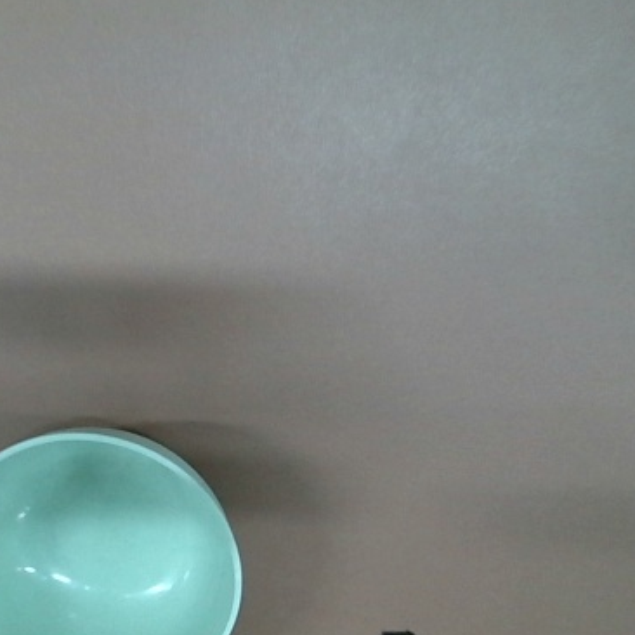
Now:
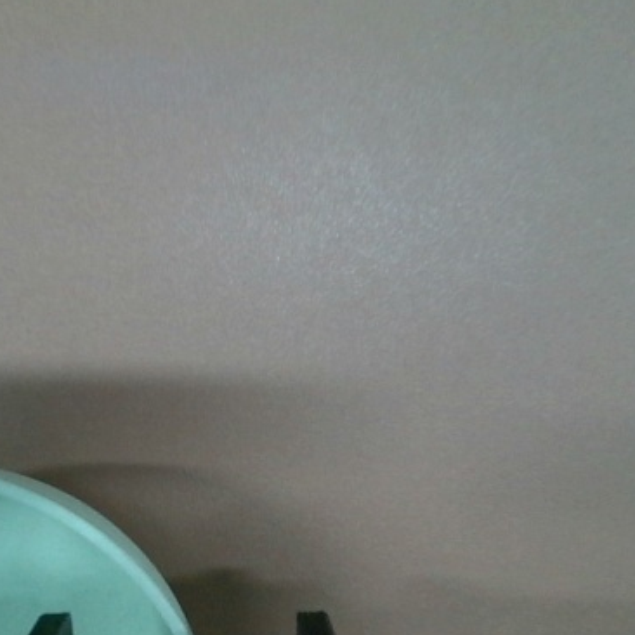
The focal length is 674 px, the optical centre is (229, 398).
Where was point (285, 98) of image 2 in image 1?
[284, 203]
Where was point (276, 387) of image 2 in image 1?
[280, 373]
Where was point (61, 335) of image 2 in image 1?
[153, 344]
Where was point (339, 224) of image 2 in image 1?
[317, 278]
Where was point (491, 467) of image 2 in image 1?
[409, 419]
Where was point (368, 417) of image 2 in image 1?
[335, 390]
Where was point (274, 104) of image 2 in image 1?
[278, 207]
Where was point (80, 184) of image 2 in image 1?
[163, 256]
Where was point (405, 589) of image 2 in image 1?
[357, 489]
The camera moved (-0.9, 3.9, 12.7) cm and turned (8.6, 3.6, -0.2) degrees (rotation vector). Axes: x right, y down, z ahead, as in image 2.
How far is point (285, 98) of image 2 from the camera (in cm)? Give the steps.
Match in image 1: (284, 203)
Lens distortion: small
Corrected for the turn = (284, 203) rotated by (-8.6, -3.6, 0.2) degrees = (241, 309)
Disparity in y = 309 - 98 = 211 px
Pixels from centre = 309 - 398 = -89 px
Depth = (focal length * move down - pixels from centre * move ahead) / disparity = (674 * 3.9 - (-89) * 12.7) / 211 = (2628.6 - (-1130.3)) / 211 = 3758.9 / 211 = 17.8 cm
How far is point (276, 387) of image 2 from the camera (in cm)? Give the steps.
Match in image 1: (280, 373)
Lens distortion: small
Corrected for the turn = (280, 373) rotated by (-8.6, -3.6, 0.2) degrees = (238, 475)
Disparity in y = 475 - 387 = 88 px
Pixels from centre = 475 - 398 = 77 px
Depth = (focal length * move down - pixels from centre * move ahead) / disparity = (674 * 3.9 - 77 * 12.7) / 88 = (2628.6 - 977.9) / 88 = 1650.7 / 88 = 18.8 cm
